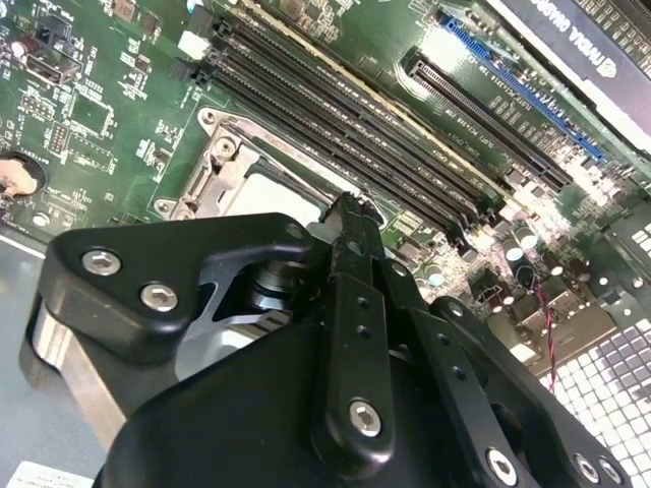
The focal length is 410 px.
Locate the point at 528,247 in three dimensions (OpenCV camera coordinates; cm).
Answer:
(10.2, 0.3, 20.0)

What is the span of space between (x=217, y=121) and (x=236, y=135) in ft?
0.035

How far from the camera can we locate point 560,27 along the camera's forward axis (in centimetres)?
8.9

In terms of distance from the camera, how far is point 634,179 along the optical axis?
0.606ft

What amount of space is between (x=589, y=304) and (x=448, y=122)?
12.5 cm

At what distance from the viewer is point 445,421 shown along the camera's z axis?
0.072 meters

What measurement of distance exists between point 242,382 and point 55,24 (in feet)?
0.555

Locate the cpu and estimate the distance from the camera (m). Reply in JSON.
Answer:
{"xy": [267, 193], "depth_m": 0.189}

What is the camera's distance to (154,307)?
68 mm

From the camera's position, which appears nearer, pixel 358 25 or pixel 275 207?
pixel 358 25

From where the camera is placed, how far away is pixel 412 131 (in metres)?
0.175

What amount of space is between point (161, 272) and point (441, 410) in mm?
58

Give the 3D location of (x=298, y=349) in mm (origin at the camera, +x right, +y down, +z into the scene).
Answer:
(-5, 21, 79)

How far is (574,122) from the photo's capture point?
165 mm

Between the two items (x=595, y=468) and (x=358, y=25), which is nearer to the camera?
(x=595, y=468)

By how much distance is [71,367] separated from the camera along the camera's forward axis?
0.228 feet

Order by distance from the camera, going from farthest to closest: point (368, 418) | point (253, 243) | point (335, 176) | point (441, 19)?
point (335, 176) → point (441, 19) → point (253, 243) → point (368, 418)

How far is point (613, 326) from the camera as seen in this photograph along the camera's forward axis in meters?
0.192
